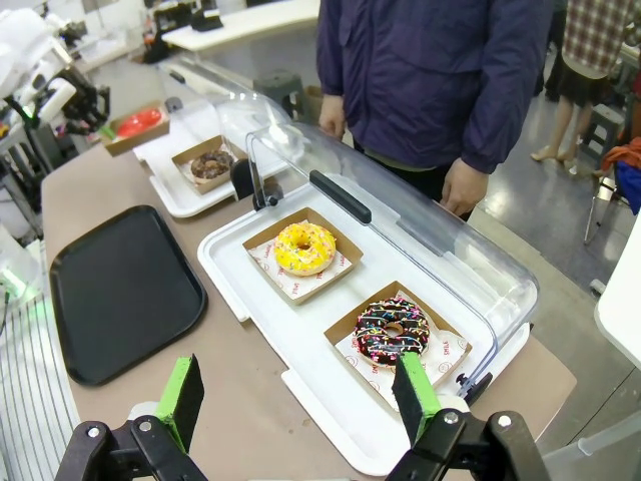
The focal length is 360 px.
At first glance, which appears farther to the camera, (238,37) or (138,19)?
(138,19)

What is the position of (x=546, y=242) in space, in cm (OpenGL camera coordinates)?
(115.9, 2.9, -161.6)

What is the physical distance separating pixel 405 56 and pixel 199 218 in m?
0.464

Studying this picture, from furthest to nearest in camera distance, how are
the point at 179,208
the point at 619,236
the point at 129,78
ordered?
the point at 129,78 > the point at 619,236 > the point at 179,208

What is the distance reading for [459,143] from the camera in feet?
2.058

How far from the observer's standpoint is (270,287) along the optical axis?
20.95 inches

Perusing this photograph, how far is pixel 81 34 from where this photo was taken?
1.769m

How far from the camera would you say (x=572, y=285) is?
1430 millimetres

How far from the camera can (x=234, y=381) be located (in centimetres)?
44.2

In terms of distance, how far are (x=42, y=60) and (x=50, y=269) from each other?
0.404 m

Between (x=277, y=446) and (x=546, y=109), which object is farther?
(x=546, y=109)

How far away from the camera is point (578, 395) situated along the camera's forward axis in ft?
3.593

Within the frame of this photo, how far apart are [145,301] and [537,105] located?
10.589ft

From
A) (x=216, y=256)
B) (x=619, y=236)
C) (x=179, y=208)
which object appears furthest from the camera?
(x=619, y=236)

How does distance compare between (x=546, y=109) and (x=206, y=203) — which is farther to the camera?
(x=546, y=109)

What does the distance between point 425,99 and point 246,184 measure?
36.0cm

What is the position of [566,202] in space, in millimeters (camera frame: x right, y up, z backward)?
(1452, 264, -1791)

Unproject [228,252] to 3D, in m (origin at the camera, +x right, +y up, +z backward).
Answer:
(-0.152, -0.007, -0.584)

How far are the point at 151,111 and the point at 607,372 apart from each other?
1804mm

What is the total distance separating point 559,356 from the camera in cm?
121.8

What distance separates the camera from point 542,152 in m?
2.028

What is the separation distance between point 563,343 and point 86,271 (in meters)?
1.652

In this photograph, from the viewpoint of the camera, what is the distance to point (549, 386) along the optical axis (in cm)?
39.2
